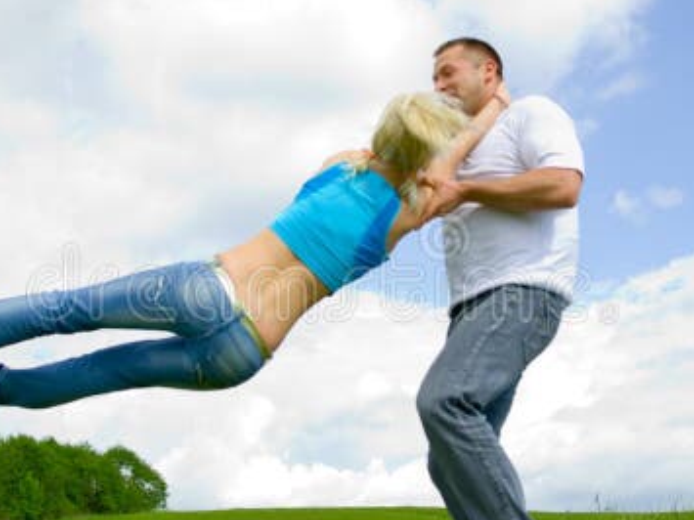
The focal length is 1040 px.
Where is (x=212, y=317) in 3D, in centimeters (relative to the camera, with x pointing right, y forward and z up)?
(-75, 576, -32)

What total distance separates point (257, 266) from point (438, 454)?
5.15ft

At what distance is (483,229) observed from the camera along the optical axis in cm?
542

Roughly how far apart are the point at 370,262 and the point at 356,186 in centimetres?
47

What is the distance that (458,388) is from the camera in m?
5.06

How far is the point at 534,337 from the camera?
528 centimetres

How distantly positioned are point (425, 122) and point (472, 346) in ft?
4.40

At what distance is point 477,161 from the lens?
18.4 feet

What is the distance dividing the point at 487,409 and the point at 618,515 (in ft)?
18.4

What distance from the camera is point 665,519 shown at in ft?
30.0

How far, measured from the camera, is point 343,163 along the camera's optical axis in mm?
6262

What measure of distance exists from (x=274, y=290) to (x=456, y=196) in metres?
1.31

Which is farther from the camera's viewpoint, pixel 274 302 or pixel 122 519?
pixel 122 519

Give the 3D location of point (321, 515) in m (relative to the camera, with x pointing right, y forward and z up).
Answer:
(-1.02, 40.99, -10.09)

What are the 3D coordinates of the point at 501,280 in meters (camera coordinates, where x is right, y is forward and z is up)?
(0.78, 5.27, -0.10)

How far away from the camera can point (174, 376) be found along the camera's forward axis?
19.9 feet

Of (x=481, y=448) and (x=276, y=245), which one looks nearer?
(x=481, y=448)

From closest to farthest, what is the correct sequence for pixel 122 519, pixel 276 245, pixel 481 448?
pixel 481 448 < pixel 276 245 < pixel 122 519

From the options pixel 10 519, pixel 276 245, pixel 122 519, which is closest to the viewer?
pixel 276 245

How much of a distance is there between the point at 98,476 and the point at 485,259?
7446 cm

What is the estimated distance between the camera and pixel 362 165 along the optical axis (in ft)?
20.2

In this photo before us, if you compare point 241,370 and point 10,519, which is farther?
point 10,519

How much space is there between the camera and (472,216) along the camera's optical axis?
549 cm
